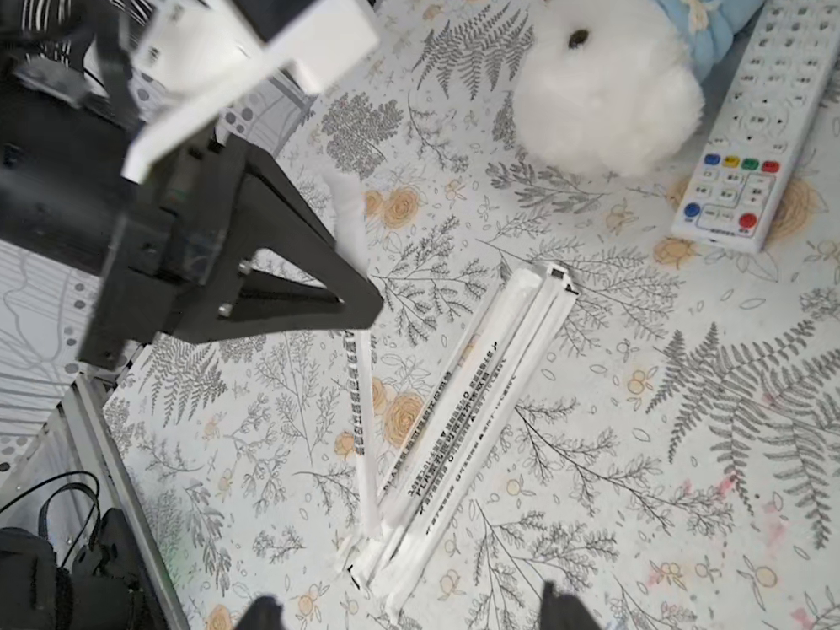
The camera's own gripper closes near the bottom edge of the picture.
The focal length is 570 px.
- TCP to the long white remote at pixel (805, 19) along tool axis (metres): 0.312
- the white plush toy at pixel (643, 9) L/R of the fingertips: right
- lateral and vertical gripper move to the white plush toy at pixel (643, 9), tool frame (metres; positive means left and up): -0.127, 0.083
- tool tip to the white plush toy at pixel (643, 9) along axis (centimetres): 29.5
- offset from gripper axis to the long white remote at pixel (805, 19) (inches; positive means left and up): -9.1, 3.1
